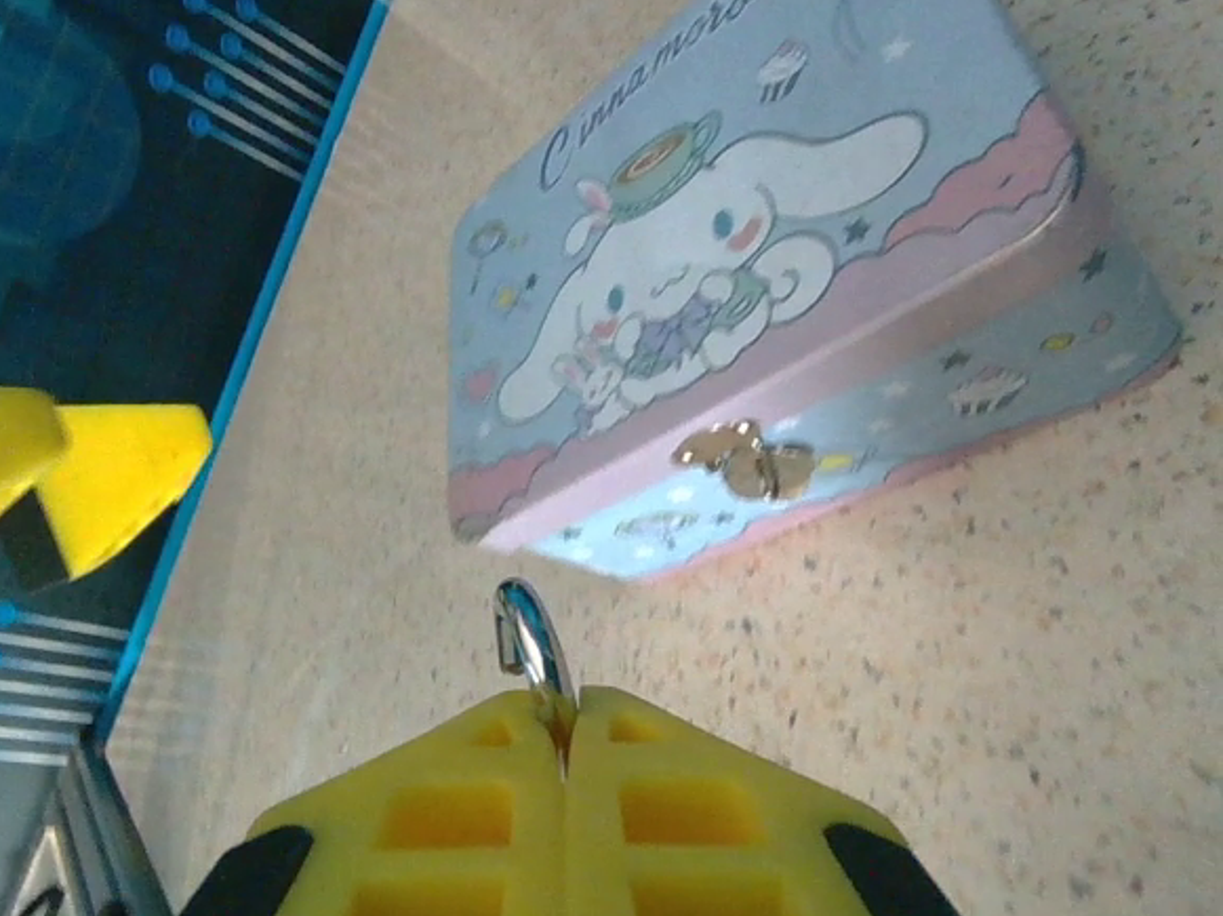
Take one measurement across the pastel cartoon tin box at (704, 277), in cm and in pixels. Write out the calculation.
True size ≈ 17.1 cm
Endpoints: (452, 404), (1056, 102)
Size in the image = √((1056 − 452)² + (404 − 102)²) = 675 px
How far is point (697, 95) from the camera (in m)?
0.215
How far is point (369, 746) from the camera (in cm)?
36.4
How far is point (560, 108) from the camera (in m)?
0.422
